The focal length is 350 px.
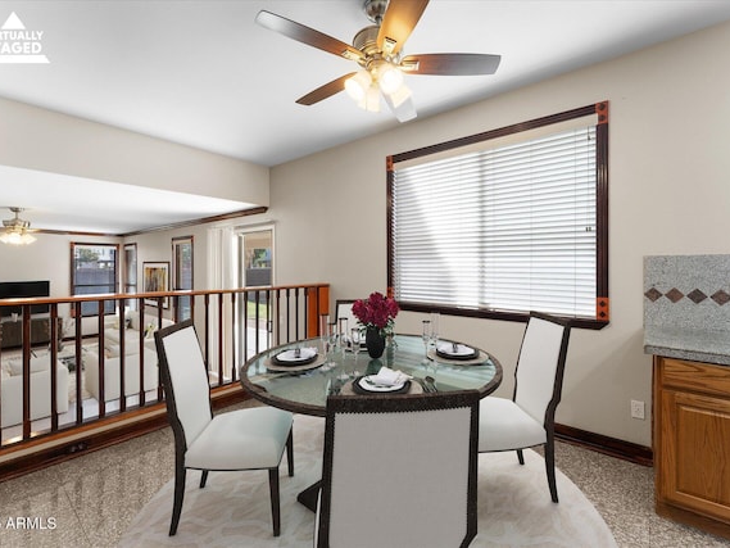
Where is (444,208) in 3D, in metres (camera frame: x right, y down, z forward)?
(0.73, -0.59, 3.11)

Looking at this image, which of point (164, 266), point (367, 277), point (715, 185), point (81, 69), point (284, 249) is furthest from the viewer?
point (164, 266)

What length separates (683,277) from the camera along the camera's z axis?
2.01m

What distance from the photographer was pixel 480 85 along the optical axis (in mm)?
2602

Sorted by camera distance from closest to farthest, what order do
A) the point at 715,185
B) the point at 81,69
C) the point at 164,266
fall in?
1. the point at 715,185
2. the point at 81,69
3. the point at 164,266

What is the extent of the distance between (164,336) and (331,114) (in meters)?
2.38

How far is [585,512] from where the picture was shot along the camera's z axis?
5.69 feet

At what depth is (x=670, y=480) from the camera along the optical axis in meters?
1.65

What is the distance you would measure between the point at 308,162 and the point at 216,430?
11.0ft

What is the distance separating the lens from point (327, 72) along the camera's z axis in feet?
8.00

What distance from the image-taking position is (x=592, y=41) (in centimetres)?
206

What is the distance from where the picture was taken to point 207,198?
4.24 meters

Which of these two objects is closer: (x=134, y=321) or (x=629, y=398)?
(x=629, y=398)

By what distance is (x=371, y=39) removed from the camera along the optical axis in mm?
1679

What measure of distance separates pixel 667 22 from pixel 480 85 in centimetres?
109

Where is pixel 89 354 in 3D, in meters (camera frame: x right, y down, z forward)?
(-3.42, 1.01, 4.45)

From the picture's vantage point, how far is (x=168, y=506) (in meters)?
1.86

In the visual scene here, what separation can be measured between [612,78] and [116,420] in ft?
13.8

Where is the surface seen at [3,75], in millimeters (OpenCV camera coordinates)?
(-2441, -1346, 2438)

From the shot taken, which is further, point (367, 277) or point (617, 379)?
point (367, 277)

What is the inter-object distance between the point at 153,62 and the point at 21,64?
2.78 feet

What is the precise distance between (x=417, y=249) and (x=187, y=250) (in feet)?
16.4
